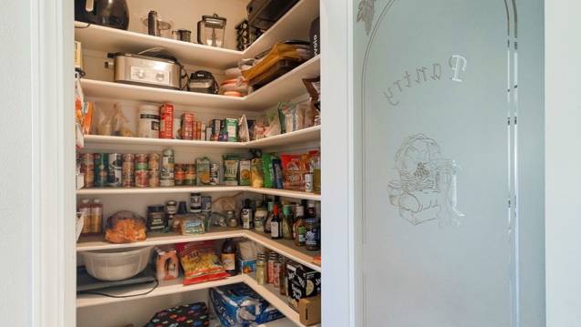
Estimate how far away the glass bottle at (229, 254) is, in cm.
205.7
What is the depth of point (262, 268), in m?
1.865
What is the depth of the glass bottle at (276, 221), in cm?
179.2
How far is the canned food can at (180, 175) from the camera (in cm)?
195.8
